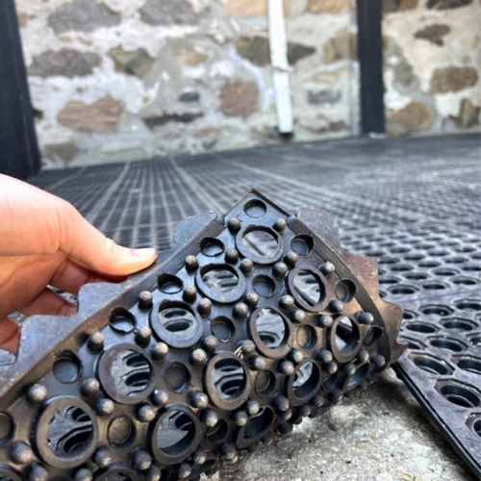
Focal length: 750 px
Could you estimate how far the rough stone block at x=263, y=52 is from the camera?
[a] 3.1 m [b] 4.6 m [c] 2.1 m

a

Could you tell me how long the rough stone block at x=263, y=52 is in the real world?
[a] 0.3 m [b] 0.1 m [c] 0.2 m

a

